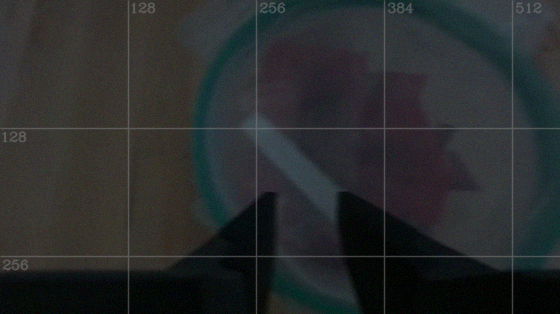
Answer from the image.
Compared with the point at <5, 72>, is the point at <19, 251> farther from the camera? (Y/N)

N

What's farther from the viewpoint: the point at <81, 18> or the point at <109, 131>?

point at <81, 18>

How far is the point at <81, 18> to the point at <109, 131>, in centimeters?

12.7

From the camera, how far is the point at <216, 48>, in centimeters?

26.7

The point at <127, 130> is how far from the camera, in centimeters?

23.4

